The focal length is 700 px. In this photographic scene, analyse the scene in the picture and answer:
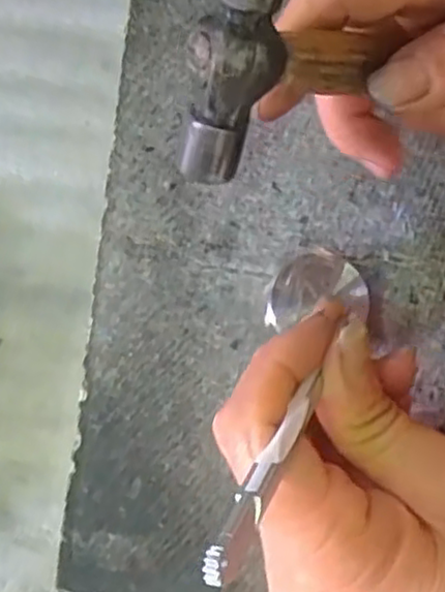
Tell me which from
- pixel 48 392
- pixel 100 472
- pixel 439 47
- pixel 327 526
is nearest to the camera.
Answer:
pixel 327 526

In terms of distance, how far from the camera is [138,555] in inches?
9.52

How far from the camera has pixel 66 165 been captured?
0.32 meters

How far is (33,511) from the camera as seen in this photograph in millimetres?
293

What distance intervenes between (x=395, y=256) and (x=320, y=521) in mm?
119

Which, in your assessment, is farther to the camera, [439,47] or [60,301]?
[60,301]

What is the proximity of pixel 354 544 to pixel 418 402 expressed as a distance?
9.5 cm

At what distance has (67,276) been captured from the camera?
0.31m

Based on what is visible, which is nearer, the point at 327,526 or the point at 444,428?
the point at 327,526

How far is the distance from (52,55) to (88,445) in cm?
18.8

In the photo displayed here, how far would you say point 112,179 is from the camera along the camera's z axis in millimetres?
261

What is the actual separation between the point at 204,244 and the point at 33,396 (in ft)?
0.34

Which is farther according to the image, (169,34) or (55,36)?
(55,36)

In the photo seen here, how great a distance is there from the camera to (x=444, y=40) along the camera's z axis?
0.641 ft

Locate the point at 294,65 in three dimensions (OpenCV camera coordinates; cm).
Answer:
(2.0, -6.4, 19.1)

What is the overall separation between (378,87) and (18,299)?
185mm

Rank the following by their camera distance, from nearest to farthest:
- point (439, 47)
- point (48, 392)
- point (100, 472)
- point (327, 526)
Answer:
point (327, 526), point (439, 47), point (100, 472), point (48, 392)

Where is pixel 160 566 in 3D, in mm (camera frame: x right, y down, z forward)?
(-20, 88, 241)

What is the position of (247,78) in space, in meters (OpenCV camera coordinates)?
(0.007, -0.057, 0.180)

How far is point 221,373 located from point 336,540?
9.1cm

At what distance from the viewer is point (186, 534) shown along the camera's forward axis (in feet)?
0.80

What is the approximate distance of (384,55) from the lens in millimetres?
202

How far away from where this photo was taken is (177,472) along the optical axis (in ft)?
0.81
